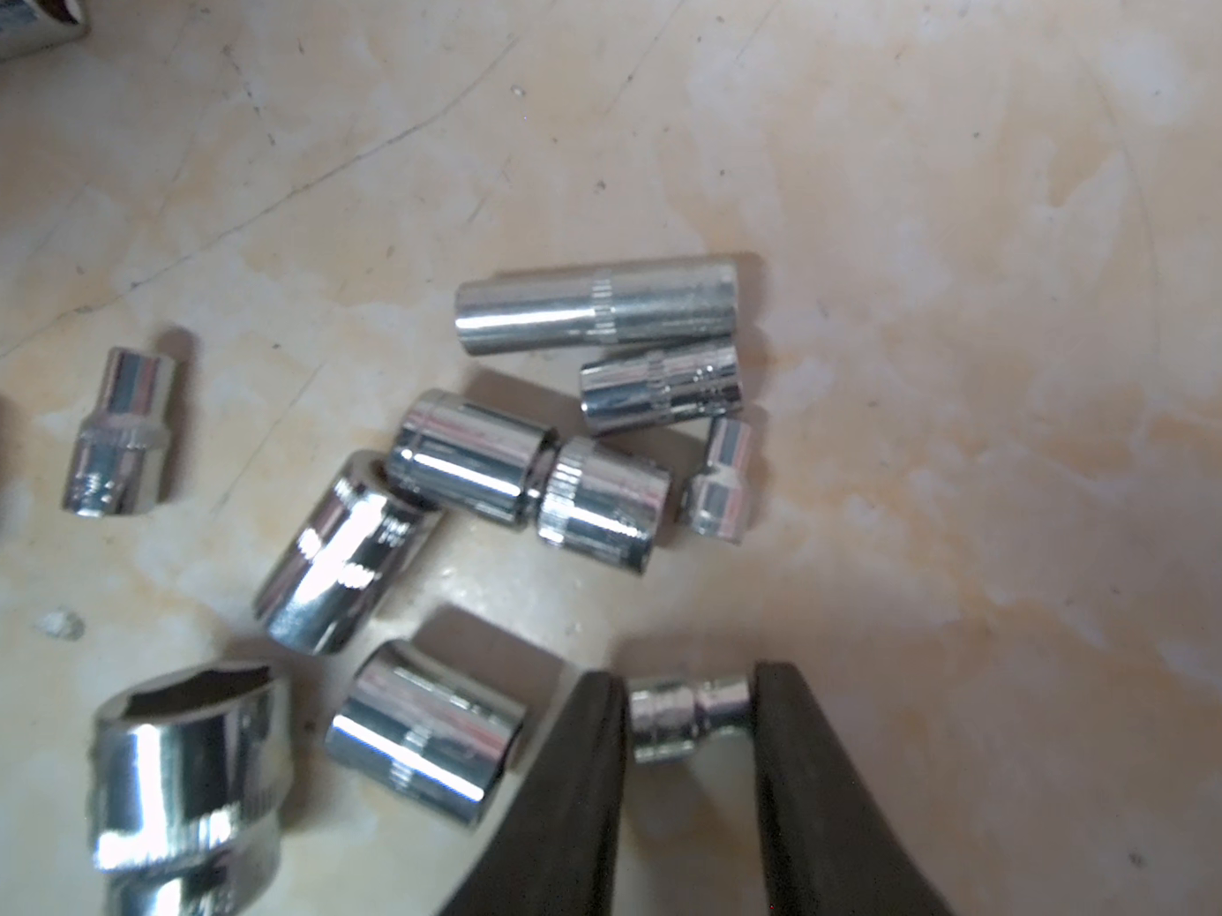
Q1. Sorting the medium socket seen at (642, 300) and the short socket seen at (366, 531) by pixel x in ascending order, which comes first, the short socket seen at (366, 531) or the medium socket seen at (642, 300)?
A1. The short socket.

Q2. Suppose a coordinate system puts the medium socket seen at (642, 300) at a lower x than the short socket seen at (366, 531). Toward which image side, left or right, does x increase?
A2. Left.

